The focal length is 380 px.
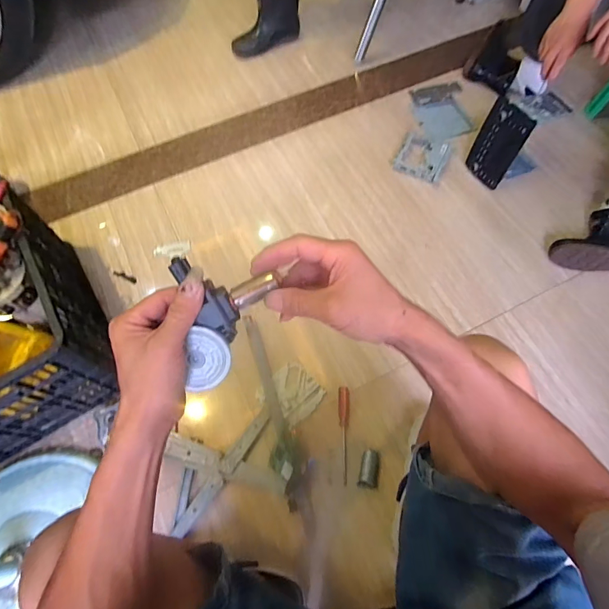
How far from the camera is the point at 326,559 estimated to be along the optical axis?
0.69 meters

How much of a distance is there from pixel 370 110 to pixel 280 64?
0.34 meters

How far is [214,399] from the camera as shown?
2.667 feet

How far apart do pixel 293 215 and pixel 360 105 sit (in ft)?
1.51

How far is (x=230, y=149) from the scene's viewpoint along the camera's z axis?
1109 mm

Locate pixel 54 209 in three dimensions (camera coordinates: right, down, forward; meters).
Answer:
(-0.680, -0.258, 1.033)

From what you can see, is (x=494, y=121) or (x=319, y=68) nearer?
(x=494, y=121)

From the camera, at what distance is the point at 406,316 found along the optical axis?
31.7 centimetres

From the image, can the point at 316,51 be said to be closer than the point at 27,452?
No

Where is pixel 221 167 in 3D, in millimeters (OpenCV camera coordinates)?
(-235, -389, 1082)

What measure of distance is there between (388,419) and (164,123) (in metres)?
1.05

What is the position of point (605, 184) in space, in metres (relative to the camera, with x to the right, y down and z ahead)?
(0.781, -0.311, 0.990)

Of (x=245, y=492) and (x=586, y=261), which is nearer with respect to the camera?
(x=245, y=492)

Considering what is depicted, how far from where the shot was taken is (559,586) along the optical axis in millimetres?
367

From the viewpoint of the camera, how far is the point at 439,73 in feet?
3.99

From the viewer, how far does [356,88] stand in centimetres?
122.2

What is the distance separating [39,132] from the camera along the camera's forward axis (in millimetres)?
1157

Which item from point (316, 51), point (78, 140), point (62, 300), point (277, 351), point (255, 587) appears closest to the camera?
point (255, 587)

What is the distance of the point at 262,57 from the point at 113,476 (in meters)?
1.34

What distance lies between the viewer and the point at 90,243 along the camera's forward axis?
0.98m

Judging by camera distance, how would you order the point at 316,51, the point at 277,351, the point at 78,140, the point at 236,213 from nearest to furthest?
the point at 277,351
the point at 236,213
the point at 78,140
the point at 316,51

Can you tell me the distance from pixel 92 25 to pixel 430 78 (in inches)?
46.16

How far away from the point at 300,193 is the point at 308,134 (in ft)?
0.72
